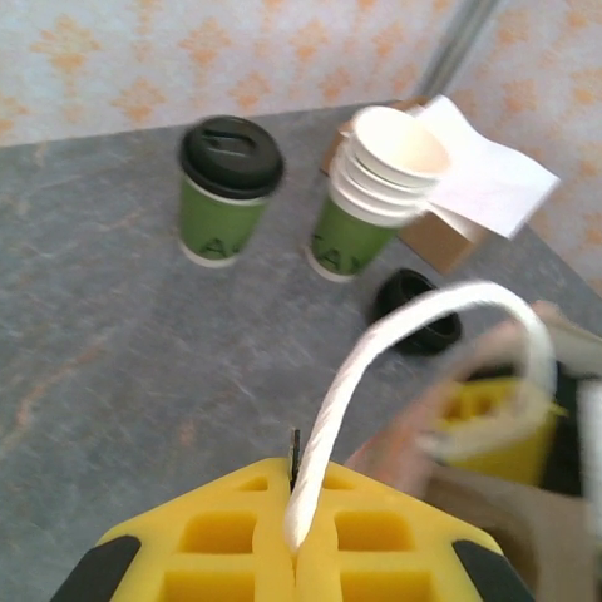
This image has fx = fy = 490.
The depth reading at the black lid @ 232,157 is 0.38 m.
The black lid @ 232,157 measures 0.08 m across.
